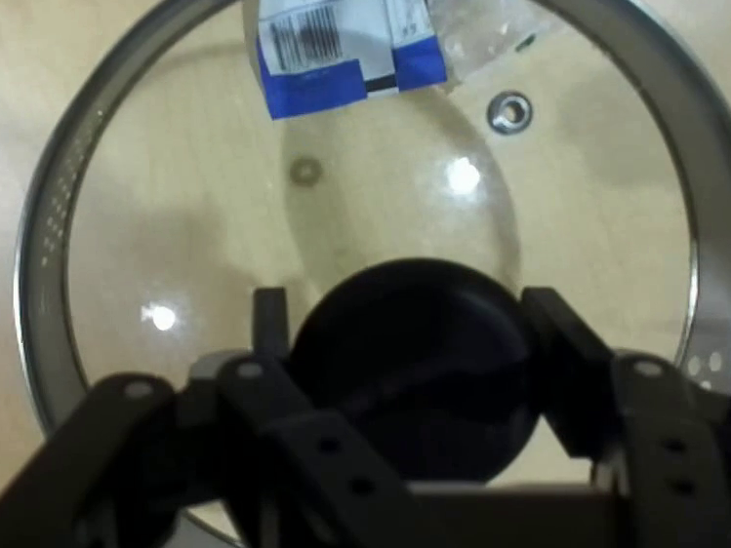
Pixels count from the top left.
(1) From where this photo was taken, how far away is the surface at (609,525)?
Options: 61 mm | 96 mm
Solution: 96 mm
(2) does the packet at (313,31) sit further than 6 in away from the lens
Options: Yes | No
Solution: Yes
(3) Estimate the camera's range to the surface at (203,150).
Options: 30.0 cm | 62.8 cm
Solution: 30.0 cm
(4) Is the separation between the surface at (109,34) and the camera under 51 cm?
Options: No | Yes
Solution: Yes
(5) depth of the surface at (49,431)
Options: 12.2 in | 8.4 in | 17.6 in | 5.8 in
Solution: 8.4 in
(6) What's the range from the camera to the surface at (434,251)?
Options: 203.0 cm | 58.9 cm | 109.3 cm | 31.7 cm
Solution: 31.7 cm
